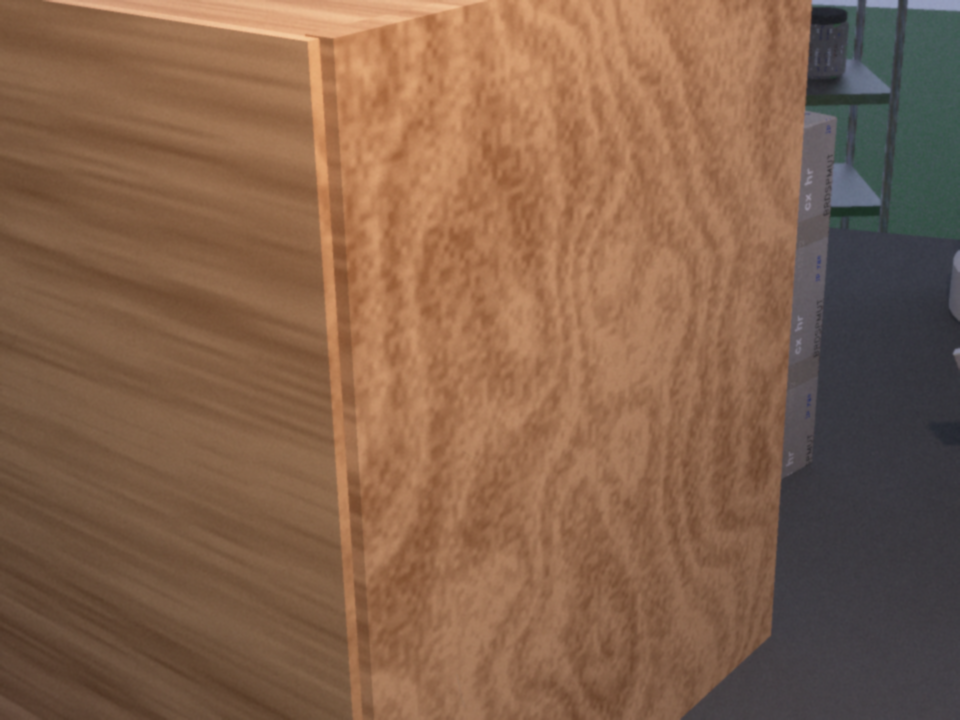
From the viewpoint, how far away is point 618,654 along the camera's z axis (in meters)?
0.492

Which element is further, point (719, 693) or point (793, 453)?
point (793, 453)

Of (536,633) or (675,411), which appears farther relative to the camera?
(675,411)

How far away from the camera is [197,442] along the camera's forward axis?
1.302ft

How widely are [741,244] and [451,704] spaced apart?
17.8 cm

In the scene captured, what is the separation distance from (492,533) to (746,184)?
14.9cm

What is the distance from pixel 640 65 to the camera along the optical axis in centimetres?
42.0

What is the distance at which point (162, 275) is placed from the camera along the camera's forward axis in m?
0.383

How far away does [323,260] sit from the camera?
13.52 inches

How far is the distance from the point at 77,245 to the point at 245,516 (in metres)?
0.085

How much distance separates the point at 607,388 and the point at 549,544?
0.049 m

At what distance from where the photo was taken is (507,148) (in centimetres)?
38.1

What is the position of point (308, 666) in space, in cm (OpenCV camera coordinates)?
(-4.5, 8.1, 39.8)

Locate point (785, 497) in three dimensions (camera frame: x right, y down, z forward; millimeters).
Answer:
(139, 63, 689)

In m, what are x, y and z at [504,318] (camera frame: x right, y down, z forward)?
(0.006, -0.011, 0.397)

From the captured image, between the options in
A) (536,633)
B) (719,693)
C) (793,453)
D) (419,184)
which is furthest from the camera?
(793,453)

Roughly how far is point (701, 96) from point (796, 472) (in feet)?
0.996

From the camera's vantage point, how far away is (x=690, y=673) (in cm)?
53.8

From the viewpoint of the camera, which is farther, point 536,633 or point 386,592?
point 536,633

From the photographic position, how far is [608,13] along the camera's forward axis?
0.402 m

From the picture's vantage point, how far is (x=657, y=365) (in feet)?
1.533

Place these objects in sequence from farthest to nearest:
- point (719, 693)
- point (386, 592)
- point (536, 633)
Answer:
point (719, 693)
point (536, 633)
point (386, 592)

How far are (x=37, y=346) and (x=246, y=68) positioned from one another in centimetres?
13.4
